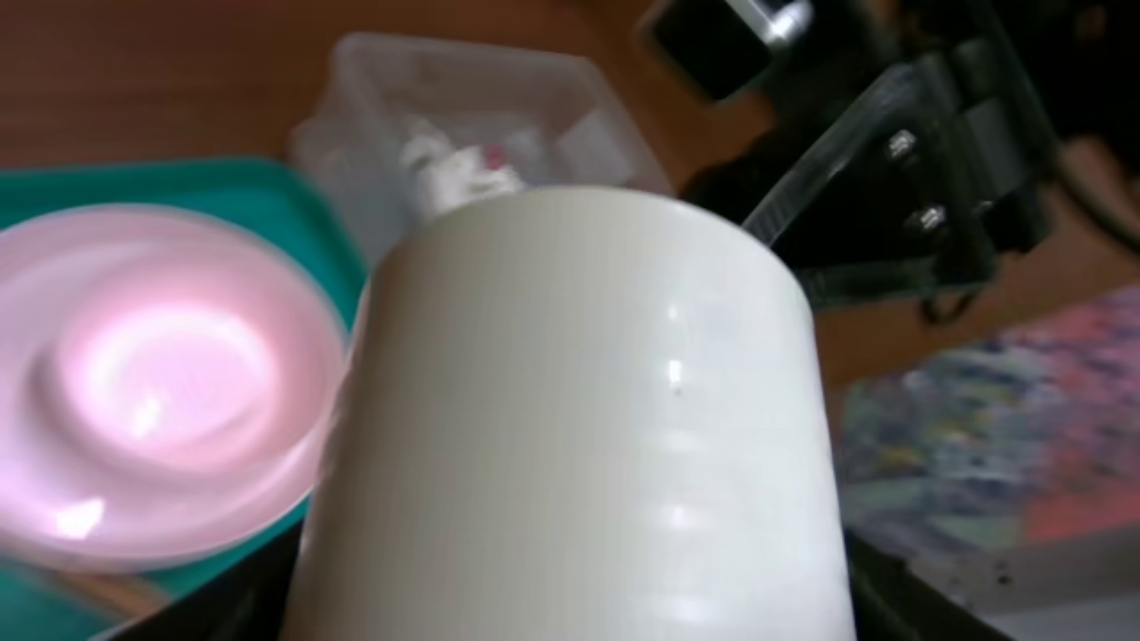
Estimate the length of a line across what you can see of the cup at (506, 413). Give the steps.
Real span ≈ 6.8 cm
Opposite edges: (335, 413), (823, 413)
Apparent span = 823 - 335 = 488 px
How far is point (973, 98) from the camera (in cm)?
16.9
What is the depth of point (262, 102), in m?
0.436
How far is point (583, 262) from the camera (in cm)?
7.1
